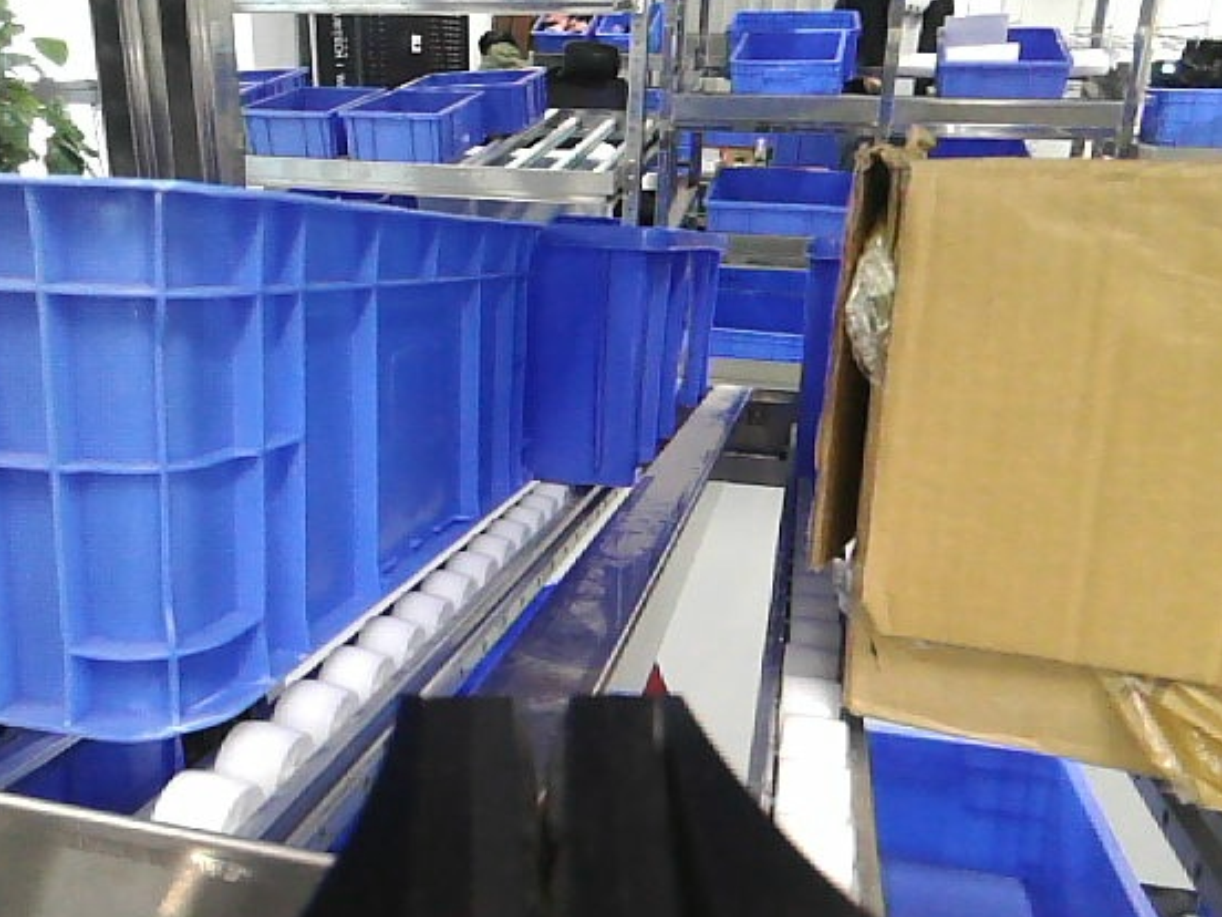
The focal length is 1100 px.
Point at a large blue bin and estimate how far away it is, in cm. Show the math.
Location: (164, 426)
Edges: (165, 735), (185, 184)
Size in the image = √((185 − 165)² + (735 − 184)²) = 551 px
Actual size ≈ 17.9 cm
Distance = focal length × actual size / size in the image = 1100 × 17.9 / 551 = 35.7 cm
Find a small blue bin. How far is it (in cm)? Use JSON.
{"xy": [1003, 858], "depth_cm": 127.6}
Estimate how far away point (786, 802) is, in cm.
38.5
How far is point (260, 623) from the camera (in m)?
0.401
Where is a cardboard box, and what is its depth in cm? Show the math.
Location: (1050, 402)
Edges: (1029, 160), (1029, 747)
Size in the image = 747 − 160 = 587 px
Actual size ≈ 21.4 cm
Distance = focal length × actual size / size in the image = 1100 × 21.4 / 587 = 40.1 cm
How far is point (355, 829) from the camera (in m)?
0.091
